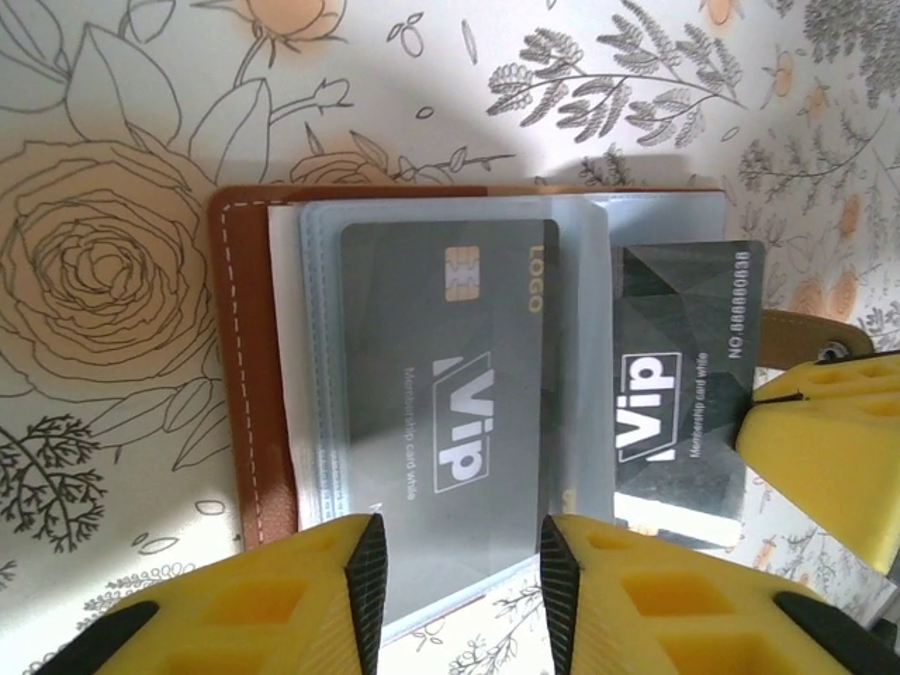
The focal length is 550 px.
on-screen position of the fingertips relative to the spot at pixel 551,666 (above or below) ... Above
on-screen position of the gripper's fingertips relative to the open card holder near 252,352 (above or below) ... Below
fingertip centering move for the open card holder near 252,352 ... Left by 38 mm and up by 27 mm
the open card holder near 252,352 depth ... 98 mm
